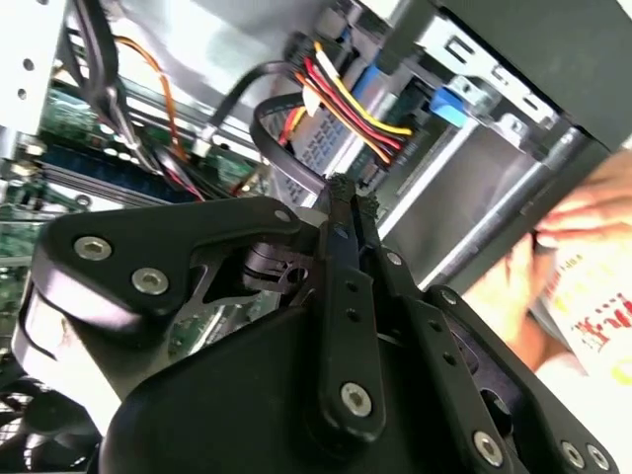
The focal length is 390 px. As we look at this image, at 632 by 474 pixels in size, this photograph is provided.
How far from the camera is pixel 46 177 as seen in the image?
0.897ft

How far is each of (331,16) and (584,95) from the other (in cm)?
16.4

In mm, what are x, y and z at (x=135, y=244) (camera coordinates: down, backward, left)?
(2, -76, 35)

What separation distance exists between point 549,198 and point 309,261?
0.14 meters

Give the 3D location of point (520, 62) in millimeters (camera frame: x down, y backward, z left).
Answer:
(-64, -143, -76)

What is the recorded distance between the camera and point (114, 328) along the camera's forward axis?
66 millimetres

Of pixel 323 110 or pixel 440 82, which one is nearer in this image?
pixel 440 82

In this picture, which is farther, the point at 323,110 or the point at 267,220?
the point at 323,110

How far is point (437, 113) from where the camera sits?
0.531 feet

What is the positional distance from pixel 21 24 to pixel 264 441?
13.0 cm

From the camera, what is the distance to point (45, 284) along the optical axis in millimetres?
66

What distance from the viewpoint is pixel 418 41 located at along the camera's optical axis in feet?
0.44

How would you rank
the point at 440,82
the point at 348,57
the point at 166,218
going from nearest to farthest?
the point at 166,218, the point at 440,82, the point at 348,57

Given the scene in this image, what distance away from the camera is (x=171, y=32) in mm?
260

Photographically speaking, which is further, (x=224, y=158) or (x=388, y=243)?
(x=224, y=158)

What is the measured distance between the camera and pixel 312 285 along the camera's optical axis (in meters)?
0.10

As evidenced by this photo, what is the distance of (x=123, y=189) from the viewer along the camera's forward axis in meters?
0.27

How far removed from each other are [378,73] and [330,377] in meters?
0.16

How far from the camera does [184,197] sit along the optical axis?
0.30m

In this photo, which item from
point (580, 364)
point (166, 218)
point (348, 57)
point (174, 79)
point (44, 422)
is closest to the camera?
point (166, 218)

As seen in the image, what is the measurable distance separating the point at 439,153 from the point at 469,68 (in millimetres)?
46

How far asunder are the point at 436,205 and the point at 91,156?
0.24 meters

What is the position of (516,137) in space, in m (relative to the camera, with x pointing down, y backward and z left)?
(-0.046, -0.183, -0.095)
